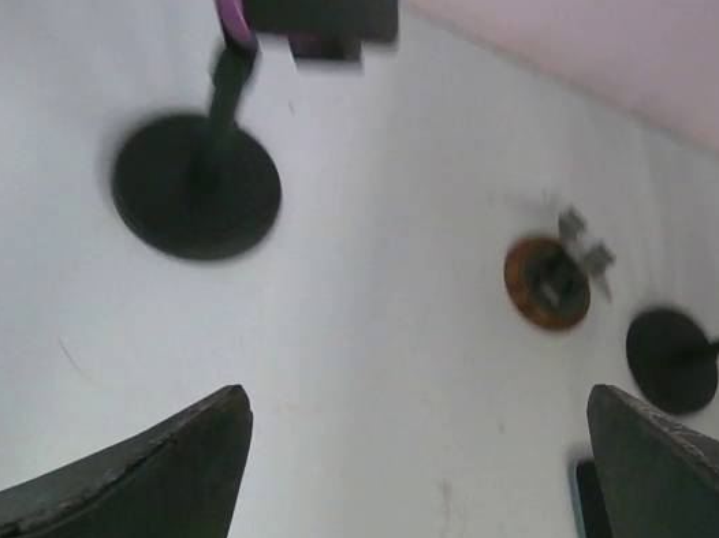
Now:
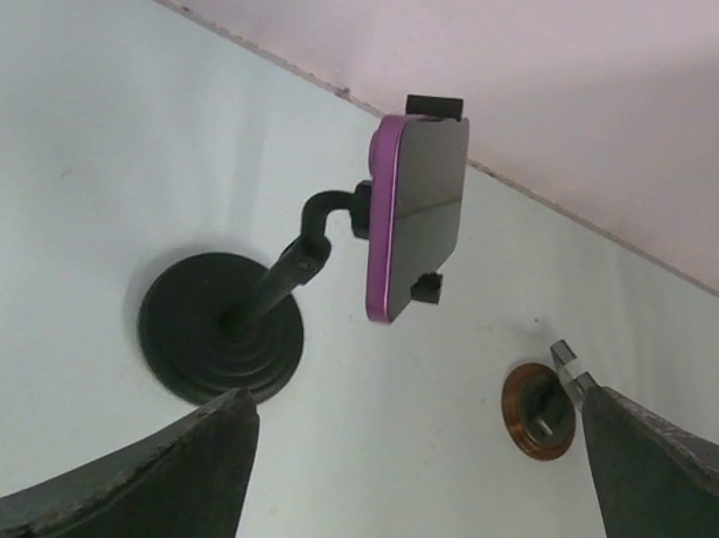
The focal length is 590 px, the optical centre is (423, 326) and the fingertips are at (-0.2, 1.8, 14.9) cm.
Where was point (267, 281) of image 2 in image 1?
[211, 104]
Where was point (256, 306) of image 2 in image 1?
[214, 143]
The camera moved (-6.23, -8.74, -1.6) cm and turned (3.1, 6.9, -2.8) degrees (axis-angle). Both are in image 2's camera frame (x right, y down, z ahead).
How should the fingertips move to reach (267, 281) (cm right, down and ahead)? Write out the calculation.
In image 1: (211, 104)
Lens distortion: small
Without the rotation = (211, 104) rotated by (-3.1, -6.9, 2.8) degrees = (143, 117)
Parallax in y = 117 − 281 = -164 px
Pixels from centre = 117 − 326 = -209 px
Depth = (focal length × move down − pixels from centre × move ahead) / parallax = (590 × (-8.74) − (-209) × (-1.6)) / (-164) = (-5156.6 − 334.4) / (-164) = -5491 / (-164) = 33.5 cm
Right of the camera = (x − centre x) × depth / focal length = (267 − 423) × 33.5 / 590 = -8.9 cm
Down from the camera = (y − centre y) × depth / focal length = (281 − 326) × 33.5 / 590 = -2.6 cm
From the fingertips = (right, down, depth) − fingertips = (-8.9, -2.6, 33.5) − (-0.2, 1.8, 14.9) = (-8.7, -4.4, 18.6) cm
If I closed now, would that point be between the fingertips? no
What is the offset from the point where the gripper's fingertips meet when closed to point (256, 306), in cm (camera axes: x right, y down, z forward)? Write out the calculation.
In image 1: (214, 143)
Lens distortion: small
Without the rotation = (214, 143) rotated by (-3.1, -6.9, 2.8) degrees = (143, 157)
Parallax in y = 157 − 306 = -149 px
Pixels from centre = 157 − 326 = -169 px
Depth = (focal length × move down − pixels from centre × move ahead) / parallax = (590 × (-8.74) − (-169) × (-1.6)) / (-149) = (-5156.6 − 270.4) / (-149) = -5427 / (-149) = 36.4 cm
Right of the camera = (x − centre x) × depth / focal length = (256 − 423) × 36.4 / 590 = -10.3 cm
Down from the camera = (y − centre y) × depth / focal length = (306 − 326) × 36.4 / 590 = -1.2 cm
From the fingertips = (right, down, depth) − fingertips = (-10.3, -1.2, 36.4) − (-0.2, 1.8, 14.9) = (-10.1, -3.0, 21.5) cm
If I closed now, would that point be between the fingertips? no
